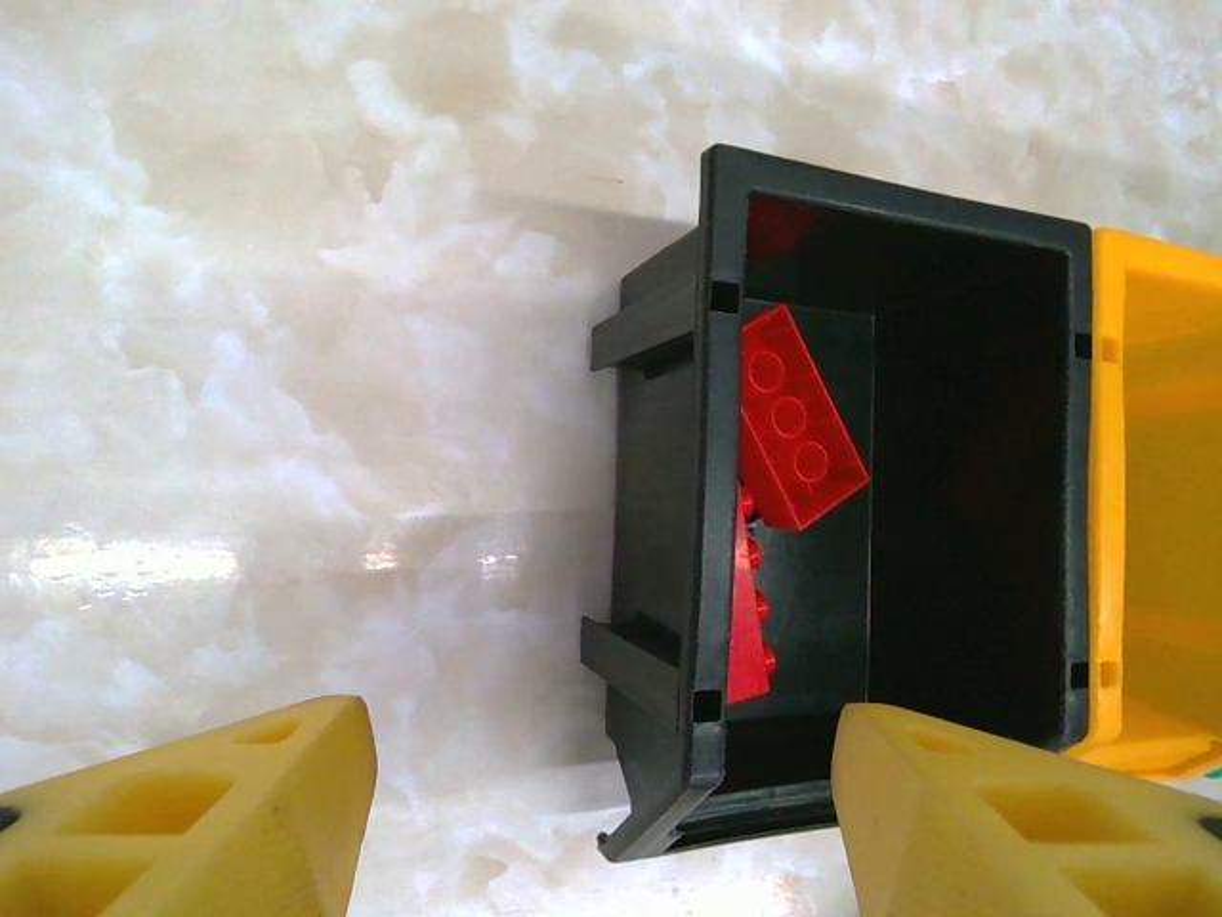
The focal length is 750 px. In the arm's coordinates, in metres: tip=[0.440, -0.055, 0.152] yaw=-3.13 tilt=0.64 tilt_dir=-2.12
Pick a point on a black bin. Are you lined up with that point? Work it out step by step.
Black bin: pixel (930, 597)
Spot straight below the gripper: (430, 613)
Offset right in the picture ≈ 0.154 m
Offset up in the picture ≈ 0.003 m
Picture right, in the arm's axes = (cos(yaw), sin(yaw)) = (cos(-3.13), sin(-3.13)) = (-1.000, -0.012)
Picture up, in the arm's axes = (-sin(yaw), cos(yaw)) = (0.012, -1.000)
Move = offset right · picture right + offset up · picture up = 0.154 · (-1.000, -0.012) + 0.003 · (0.012, -1.000) = (-0.154, -0.005) m
New position = tip + move = (0.440, -0.055) + (-0.154, -0.005) = (0.286, -0.060) m
Length of the move = √((-0.154)² + (-0.005)²) = 0.154 m
Lined up (within 0.02 m)? 0.154 ≥ 0.02, so no
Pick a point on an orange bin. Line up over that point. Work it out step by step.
Orange bin: pixel (1156, 383)
Spot straight below the gripper: (430, 613)
Offset right in the picture ≈ 0.273 m
Offset up in the picture ≈ 0.083 m
Picture right, in the arm's axes = (cos(yaw), sin(yaw)) = (cos(-3.13), sin(-3.13)) = (-1.000, -0.012)
Picture up, in the arm's axes = (-sin(yaw), cos(yaw)) = (0.012, -1.000)
Move = offset right · picture right + offset up · picture up = 0.273 · (-1.000, -0.012) + 0.083 · (0.012, -1.000) = (-0.272, -0.086) m
New position = tip + move = (0.440, -0.055) + (-0.272, -0.086) = (0.168, -0.141) m
Length of the move = √((-0.272)² + (-0.086)²) = 0.285 m
Already lined up (within 0.02 m)? 0.285 ≥ 0.02, so no
